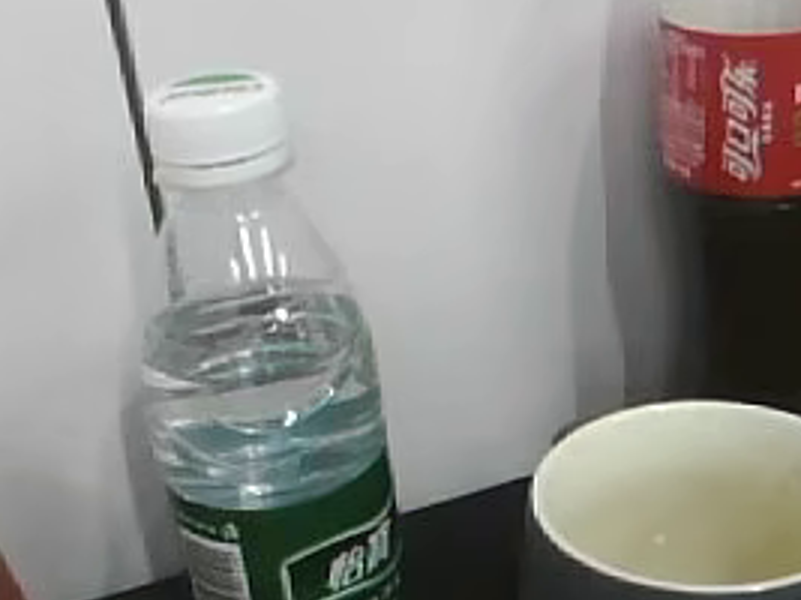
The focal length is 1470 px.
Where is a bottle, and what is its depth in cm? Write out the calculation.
Pixel: (262, 364)
Edge pixels: (147, 420), (379, 388)
Apparent size = √((379 − 147)² + (420 − 388)²) = 234 px
Physical size ≈ 5.6 cm
Distance from the camera = focal length × physical size / apparent size = 1470 × 5.6 / 234 = 35.2 cm
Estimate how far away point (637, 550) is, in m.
0.361
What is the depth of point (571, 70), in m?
0.436
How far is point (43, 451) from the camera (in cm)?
42.9
